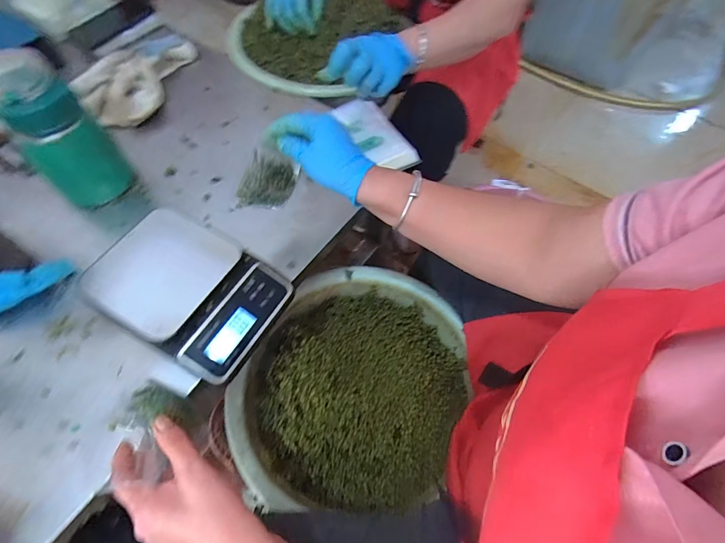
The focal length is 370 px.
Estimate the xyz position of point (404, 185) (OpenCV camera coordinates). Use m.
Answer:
(0.043, -0.088, 0.385)

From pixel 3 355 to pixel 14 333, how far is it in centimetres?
2.7

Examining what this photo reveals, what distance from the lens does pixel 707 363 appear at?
17.7 centimetres

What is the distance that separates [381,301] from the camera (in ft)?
2.15

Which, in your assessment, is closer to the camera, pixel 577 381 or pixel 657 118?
pixel 577 381

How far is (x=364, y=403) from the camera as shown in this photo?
0.52 m

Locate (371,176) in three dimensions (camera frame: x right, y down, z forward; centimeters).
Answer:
(1.0, -9.8, 38.4)

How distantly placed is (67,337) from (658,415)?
573mm

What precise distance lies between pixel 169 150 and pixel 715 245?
672mm

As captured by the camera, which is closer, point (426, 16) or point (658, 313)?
point (658, 313)

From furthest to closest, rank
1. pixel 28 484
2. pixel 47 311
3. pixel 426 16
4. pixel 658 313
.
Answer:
pixel 426 16 > pixel 47 311 > pixel 28 484 > pixel 658 313

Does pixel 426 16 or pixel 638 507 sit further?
pixel 426 16

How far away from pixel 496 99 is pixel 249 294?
28.21 inches

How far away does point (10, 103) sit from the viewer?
417 mm

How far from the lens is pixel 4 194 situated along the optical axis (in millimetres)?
578

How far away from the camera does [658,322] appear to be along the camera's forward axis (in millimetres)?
214

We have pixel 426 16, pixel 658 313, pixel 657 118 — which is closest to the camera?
pixel 658 313

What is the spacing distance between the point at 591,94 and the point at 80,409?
1.81m

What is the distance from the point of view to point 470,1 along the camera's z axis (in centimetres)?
62.7

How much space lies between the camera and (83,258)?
510 mm

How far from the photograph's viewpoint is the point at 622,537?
0.592 feet

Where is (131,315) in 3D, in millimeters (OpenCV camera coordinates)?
(-258, 49, 416)

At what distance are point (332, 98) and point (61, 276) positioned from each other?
1.628ft
